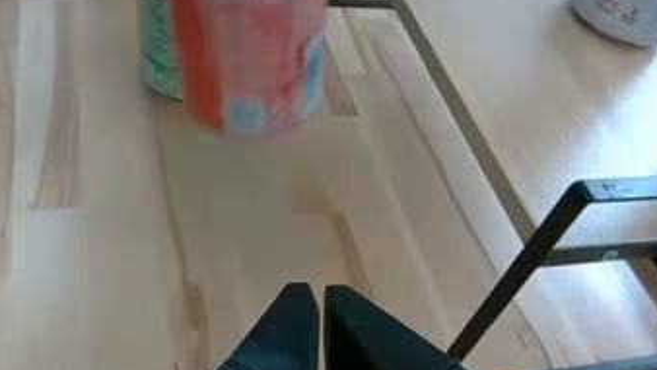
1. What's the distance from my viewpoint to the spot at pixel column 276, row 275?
16 in.
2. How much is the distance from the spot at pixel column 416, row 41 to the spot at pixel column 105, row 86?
~10 in
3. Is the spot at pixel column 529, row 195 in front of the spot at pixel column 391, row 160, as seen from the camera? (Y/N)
Y
